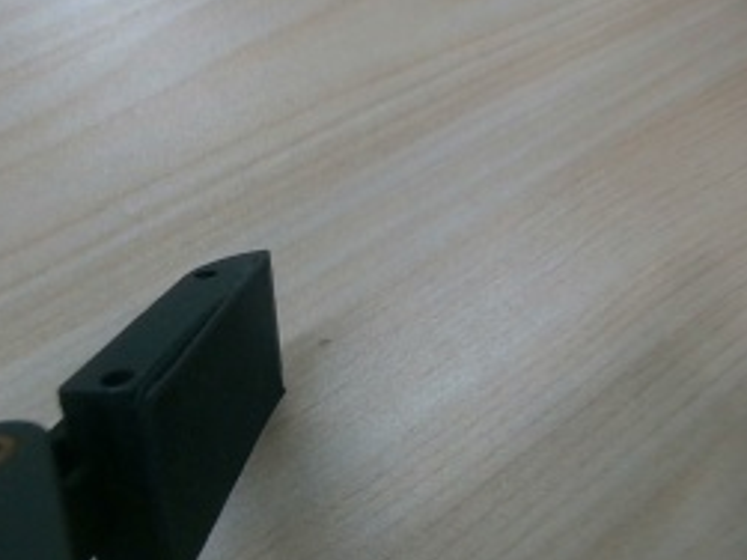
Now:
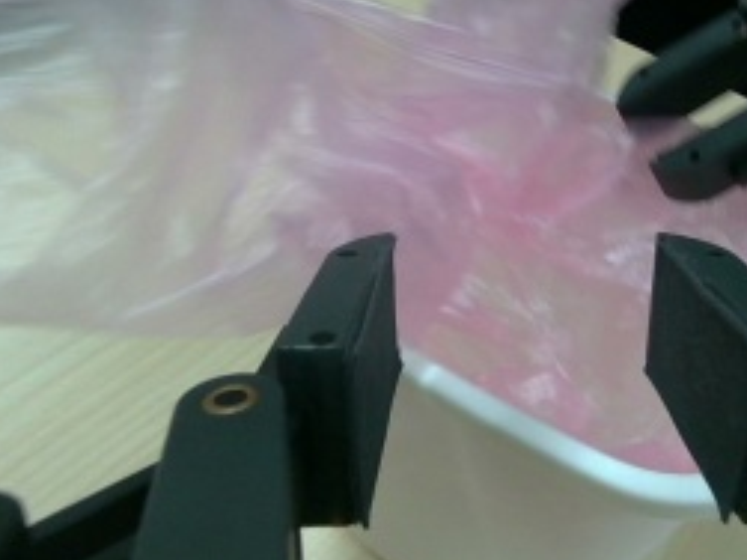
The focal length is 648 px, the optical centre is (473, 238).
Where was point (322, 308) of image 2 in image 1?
on the gripper
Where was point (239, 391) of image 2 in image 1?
on the gripper
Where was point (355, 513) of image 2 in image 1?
on the gripper
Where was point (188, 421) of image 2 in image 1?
on the gripper
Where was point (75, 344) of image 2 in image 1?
out of view
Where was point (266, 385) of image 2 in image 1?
on the gripper
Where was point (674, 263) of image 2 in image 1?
on the gripper
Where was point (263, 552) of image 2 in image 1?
on the gripper
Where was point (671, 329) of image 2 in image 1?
on the gripper
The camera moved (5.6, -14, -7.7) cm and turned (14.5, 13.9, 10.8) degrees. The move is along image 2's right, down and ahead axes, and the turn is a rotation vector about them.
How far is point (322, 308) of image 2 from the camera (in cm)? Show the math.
Match in image 1: it moves with the camera, so can't triangulate
Depth by eye: about 8.1 cm
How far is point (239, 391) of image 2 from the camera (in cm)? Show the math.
Match in image 1: it moves with the camera, so can't triangulate
Depth by eye: about 6.8 cm
